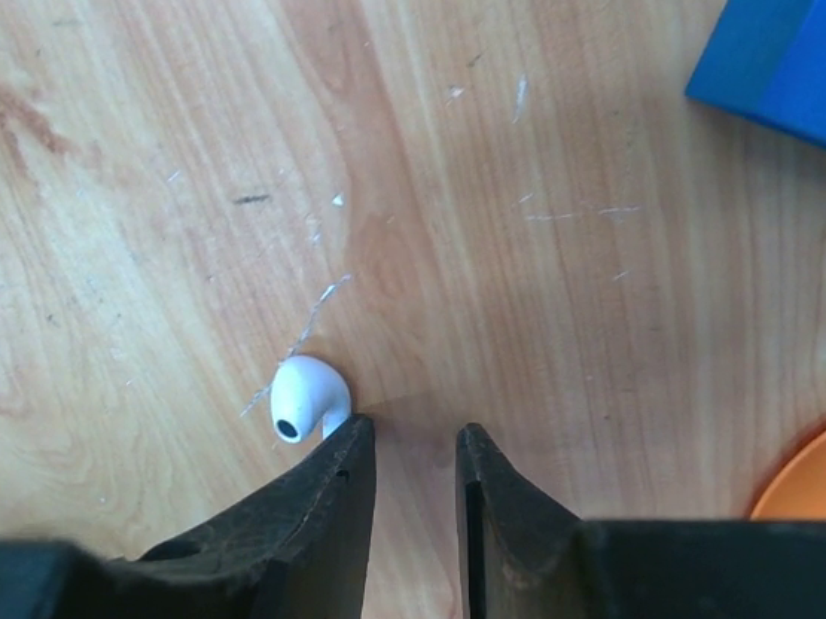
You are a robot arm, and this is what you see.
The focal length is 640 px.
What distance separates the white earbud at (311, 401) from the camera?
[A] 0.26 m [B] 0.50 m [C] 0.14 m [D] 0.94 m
C

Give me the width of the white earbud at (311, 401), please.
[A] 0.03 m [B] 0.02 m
B

